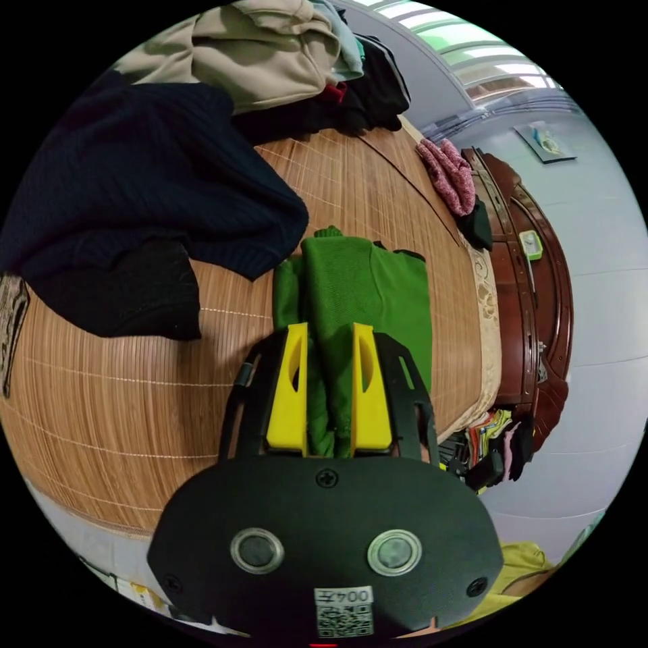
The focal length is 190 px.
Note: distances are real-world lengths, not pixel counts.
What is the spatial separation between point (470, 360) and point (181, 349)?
1.106m

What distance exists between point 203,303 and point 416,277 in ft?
1.320

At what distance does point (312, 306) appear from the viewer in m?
0.227

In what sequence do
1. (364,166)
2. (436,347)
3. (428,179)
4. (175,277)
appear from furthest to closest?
(428,179)
(436,347)
(364,166)
(175,277)

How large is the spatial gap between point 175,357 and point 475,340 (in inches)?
50.03

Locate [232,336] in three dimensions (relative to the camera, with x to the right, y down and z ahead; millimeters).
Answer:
(-114, 7, 218)

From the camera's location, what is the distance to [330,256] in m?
0.238

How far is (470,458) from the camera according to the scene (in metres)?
0.881

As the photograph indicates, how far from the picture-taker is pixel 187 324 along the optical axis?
0.535ft

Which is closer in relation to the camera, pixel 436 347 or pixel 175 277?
pixel 175 277

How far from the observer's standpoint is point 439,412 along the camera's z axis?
546 mm

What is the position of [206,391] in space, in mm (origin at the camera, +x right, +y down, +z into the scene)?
(-140, 70, 191)

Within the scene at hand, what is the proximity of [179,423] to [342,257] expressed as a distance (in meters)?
0.292

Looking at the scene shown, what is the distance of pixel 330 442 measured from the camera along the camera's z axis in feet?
0.727

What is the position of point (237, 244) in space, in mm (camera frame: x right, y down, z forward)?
(-112, -110, 213)

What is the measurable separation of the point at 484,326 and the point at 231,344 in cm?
143.9

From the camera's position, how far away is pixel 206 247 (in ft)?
0.633

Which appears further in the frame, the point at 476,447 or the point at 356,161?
the point at 476,447

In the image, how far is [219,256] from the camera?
0.205 metres

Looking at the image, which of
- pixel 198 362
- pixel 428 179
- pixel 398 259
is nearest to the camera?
pixel 198 362

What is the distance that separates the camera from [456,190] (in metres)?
0.763

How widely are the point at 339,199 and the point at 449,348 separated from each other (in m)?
0.615

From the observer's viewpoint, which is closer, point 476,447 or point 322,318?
point 322,318
